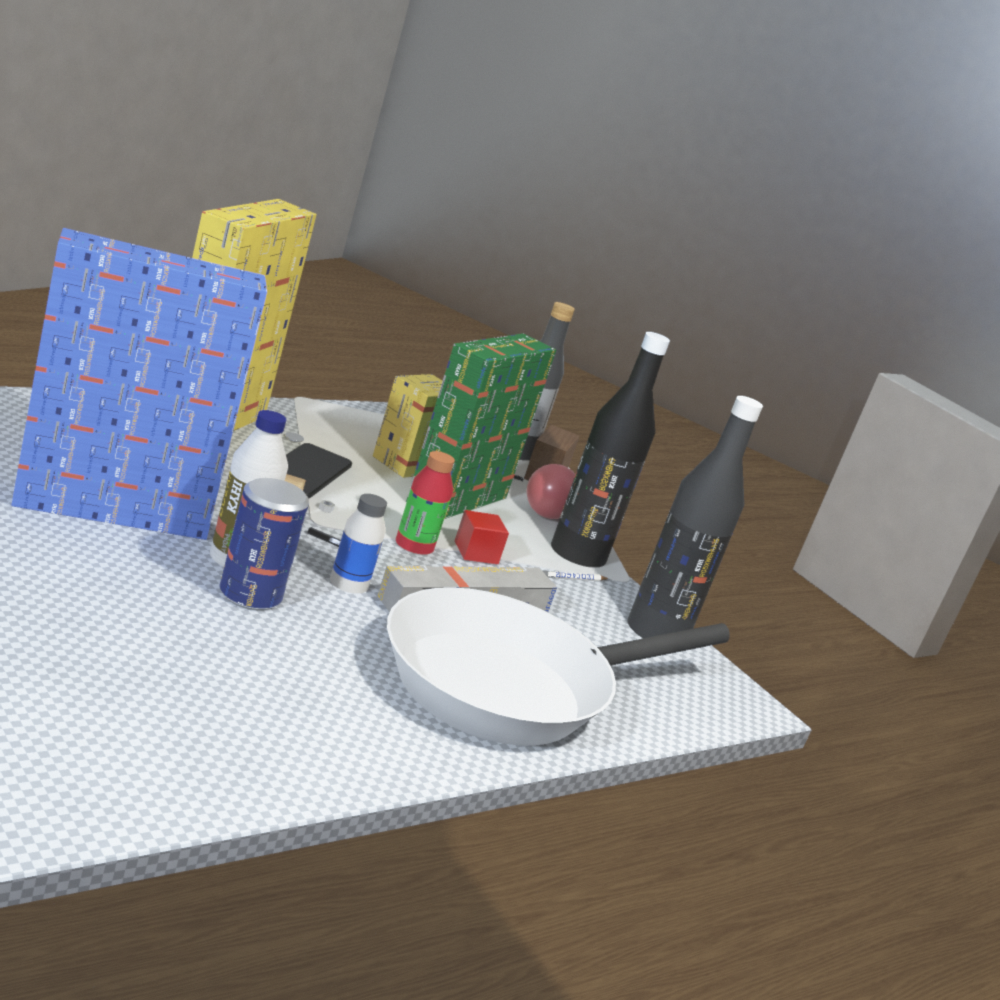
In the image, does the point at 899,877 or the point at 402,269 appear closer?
the point at 899,877

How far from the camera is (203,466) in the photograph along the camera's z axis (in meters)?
1.427

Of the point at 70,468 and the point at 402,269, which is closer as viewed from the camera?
the point at 70,468

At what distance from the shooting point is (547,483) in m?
1.762

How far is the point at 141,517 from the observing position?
1.439 meters

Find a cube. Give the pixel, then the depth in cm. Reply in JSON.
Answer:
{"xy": [481, 537], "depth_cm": 160.3}

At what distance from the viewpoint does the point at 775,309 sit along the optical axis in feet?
16.432

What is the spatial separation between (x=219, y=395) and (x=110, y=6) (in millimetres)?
3207

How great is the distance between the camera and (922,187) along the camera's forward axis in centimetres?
467.0

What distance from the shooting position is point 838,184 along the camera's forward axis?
15.759 feet

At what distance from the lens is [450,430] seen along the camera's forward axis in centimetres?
165.4

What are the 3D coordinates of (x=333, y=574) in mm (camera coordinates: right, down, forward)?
(-181, 81, 1462)

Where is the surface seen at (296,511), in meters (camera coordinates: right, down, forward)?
(-0.201, 0.011, 1.327)

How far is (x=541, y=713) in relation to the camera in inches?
52.96

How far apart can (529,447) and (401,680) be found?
2.293 ft

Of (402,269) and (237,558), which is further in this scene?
(402,269)

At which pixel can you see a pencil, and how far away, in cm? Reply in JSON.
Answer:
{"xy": [574, 576], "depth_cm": 165.5}

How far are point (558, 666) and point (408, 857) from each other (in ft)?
3.551

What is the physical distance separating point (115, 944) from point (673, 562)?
1.079 metres
